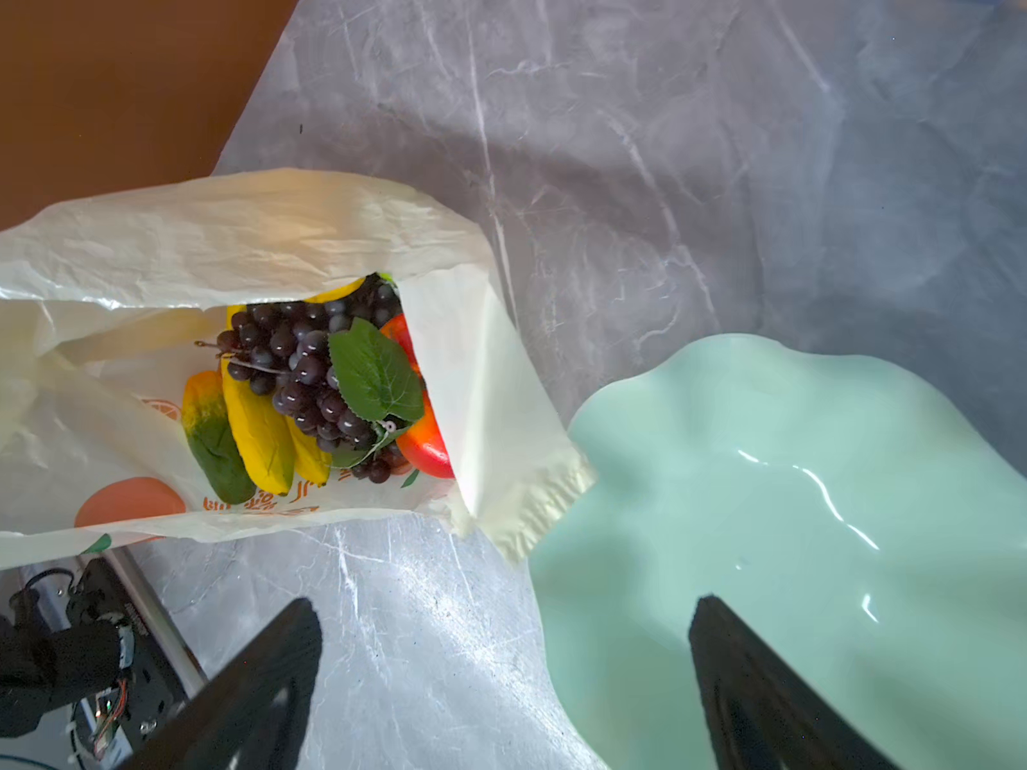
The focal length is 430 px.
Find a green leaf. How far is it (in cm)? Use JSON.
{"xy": [382, 386], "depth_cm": 26.7}
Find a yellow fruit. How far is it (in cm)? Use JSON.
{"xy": [258, 428], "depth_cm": 33.5}
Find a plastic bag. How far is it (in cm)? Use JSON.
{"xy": [151, 268], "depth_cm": 19.2}
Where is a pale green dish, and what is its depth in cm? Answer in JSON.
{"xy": [802, 487], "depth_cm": 24.8}
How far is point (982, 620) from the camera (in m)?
0.199
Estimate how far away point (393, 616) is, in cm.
33.8
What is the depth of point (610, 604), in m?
0.258
